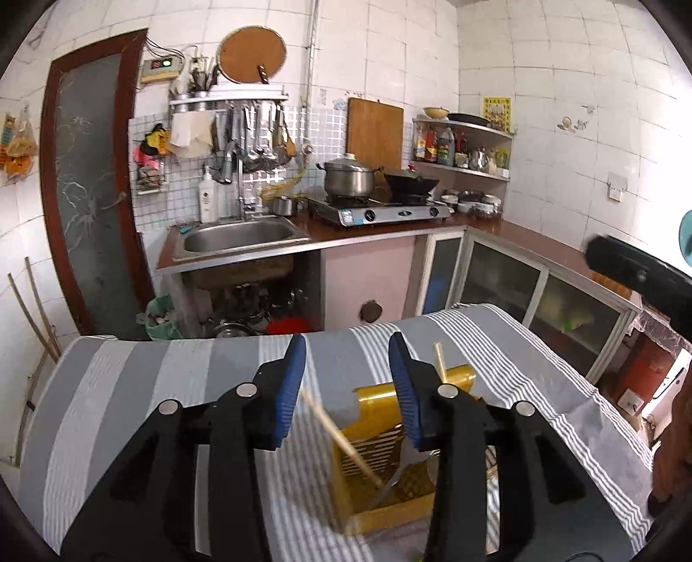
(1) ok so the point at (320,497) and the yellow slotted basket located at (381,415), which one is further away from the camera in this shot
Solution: point at (320,497)
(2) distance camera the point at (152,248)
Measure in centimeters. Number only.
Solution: 111.4
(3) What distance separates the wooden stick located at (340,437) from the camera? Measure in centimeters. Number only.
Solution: 17.5
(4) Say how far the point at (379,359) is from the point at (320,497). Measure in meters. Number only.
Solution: 0.248
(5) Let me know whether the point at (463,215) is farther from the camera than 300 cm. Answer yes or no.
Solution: no
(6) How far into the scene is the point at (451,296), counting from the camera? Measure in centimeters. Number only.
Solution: 156.9
